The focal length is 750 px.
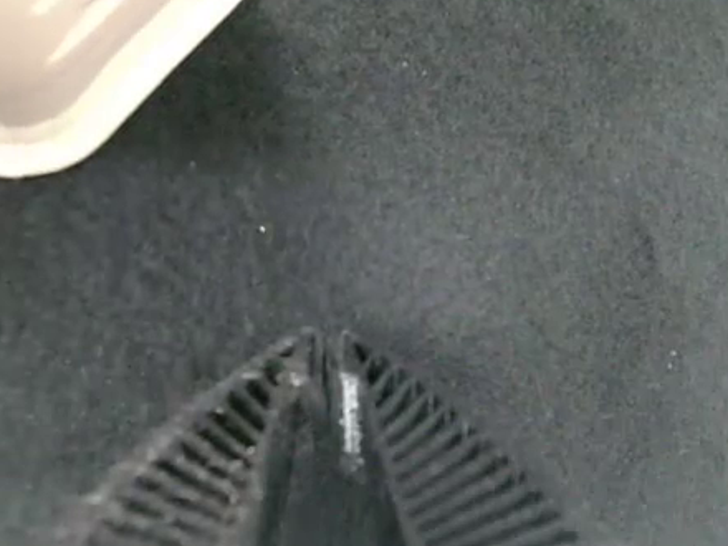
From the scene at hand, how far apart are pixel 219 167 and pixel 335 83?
0.096ft

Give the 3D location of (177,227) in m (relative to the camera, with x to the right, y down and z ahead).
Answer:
(-0.034, -0.008, 0.138)

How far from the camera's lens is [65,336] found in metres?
0.131

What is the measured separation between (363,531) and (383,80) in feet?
0.290

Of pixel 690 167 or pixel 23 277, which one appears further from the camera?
pixel 690 167

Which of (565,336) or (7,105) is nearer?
(7,105)

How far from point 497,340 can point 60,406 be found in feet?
0.275

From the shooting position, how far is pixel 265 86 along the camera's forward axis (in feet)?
0.478

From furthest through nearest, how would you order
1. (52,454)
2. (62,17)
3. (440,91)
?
(440,91) > (52,454) > (62,17)

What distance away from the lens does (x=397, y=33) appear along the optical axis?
0.155m

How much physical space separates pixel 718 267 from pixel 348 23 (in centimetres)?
10.3

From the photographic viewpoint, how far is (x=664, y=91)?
6.88 inches

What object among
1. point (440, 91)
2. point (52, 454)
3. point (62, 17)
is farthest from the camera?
point (440, 91)

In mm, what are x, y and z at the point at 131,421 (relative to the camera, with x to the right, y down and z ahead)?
(-40, 26, 133)

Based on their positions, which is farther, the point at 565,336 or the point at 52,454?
the point at 565,336

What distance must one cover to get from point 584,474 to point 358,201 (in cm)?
7.5

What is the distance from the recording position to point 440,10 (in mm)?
159

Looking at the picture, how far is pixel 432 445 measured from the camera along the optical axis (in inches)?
4.02

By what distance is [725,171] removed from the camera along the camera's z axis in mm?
178

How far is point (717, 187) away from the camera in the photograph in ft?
0.581

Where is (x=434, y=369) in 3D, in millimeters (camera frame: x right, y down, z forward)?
(14, 19, 151)

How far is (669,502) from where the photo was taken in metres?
0.166
